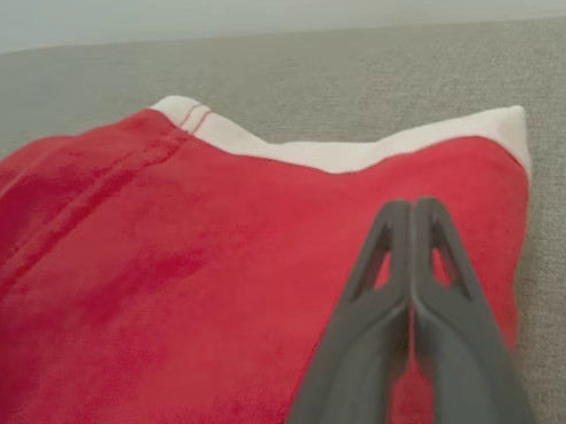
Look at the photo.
Checking the spot at (162,79) against the spot at (317,124), the farther from the camera turns out to be the spot at (162,79).
Of the spot at (539,221) and the spot at (401,55), the one farther from the camera is the spot at (401,55).
From where the picture was taken, the spot at (382,62) is about 32.8 centimeters away.
